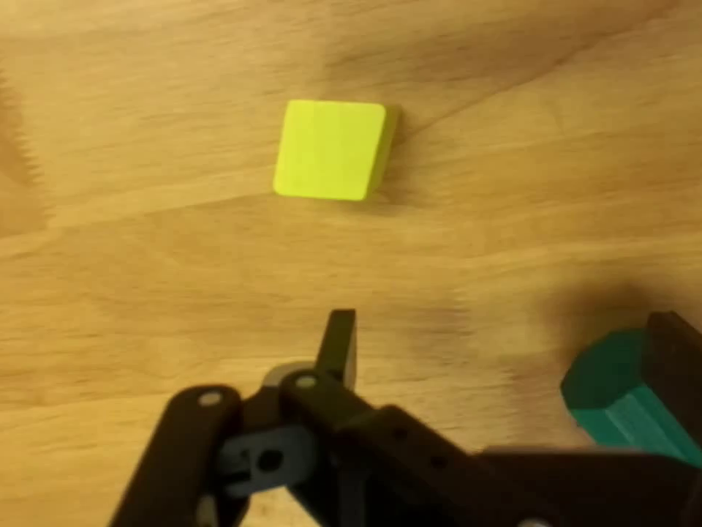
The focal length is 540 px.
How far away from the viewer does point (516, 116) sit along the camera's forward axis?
6.95 inches

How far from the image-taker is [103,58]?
0.202 meters

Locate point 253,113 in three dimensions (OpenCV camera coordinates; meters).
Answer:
(-0.034, -0.054, 0.195)

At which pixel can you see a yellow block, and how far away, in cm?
[330, 151], 16.0 cm

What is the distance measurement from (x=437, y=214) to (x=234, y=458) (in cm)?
11.5

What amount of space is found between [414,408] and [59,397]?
0.158 meters

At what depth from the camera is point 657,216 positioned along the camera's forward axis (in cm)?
17.6

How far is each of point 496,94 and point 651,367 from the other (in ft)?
0.324

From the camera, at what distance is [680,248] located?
0.177 m

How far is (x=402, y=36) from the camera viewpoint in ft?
0.582

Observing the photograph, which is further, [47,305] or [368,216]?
[47,305]

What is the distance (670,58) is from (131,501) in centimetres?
18.5

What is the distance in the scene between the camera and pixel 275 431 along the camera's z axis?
11.3 cm

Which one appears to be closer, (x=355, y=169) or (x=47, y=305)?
(x=355, y=169)

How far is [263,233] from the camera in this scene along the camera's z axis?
208 mm

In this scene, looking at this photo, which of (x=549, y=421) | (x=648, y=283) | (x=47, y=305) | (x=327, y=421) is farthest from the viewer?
(x=47, y=305)

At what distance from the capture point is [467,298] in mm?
199

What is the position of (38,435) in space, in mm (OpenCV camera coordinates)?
(-143, 79, 260)
